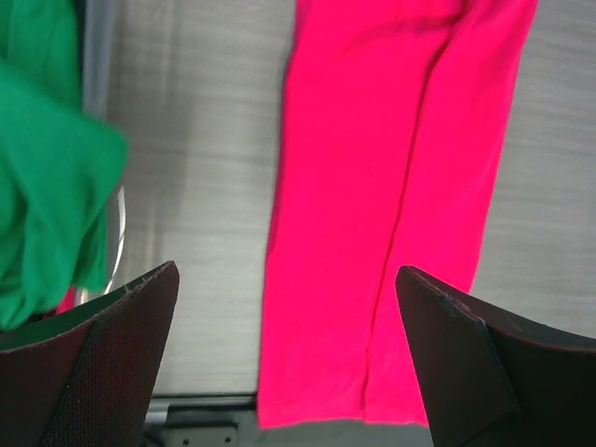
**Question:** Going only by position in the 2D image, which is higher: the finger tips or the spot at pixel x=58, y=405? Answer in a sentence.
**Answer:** In the 2D image, the finger tips appear higher than the spot at pixel x=58, y=405.

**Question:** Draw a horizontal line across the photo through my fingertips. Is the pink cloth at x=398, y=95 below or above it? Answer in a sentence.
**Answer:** The pink cloth at x=398, y=95 appears above the fingertips in the photo.

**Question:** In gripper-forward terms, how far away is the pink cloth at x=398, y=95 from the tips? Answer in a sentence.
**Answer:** Counting only the direction the gripper points, the pink cloth at x=398, y=95 is ahead of the jaw tips by 0.213 meters.

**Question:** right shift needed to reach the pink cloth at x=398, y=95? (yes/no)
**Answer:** yes

